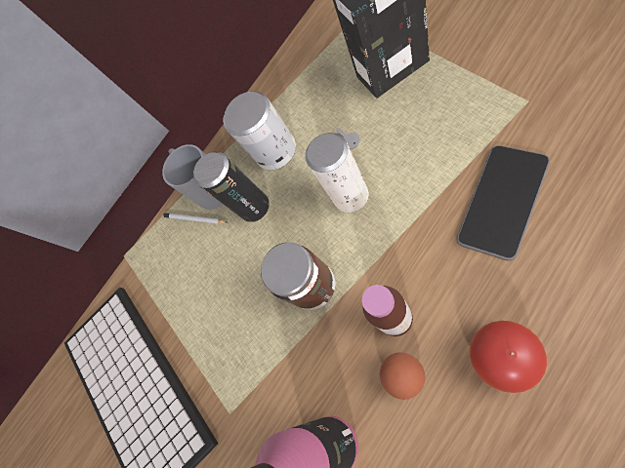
From where the picture was taken, the pen seen at <193, 218> is about 25 in away.
Between the bottle seen at <387, 310> and the spot at <492, 213>, the object deeper in the scene is the spot at <492, 213>.
Along the camera's viewing axis, the spot at <276, 124> is 22 in out.
